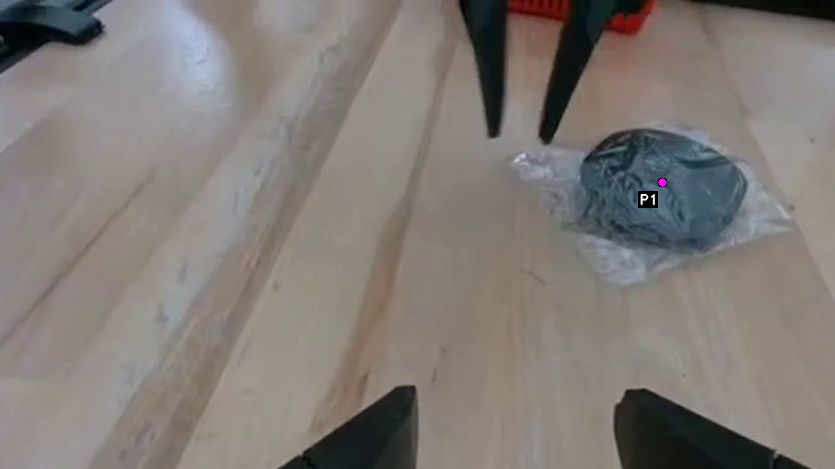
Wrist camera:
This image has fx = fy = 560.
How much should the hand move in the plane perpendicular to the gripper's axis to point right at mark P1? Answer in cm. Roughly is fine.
8 right; 2 up

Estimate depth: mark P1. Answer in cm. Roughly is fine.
24

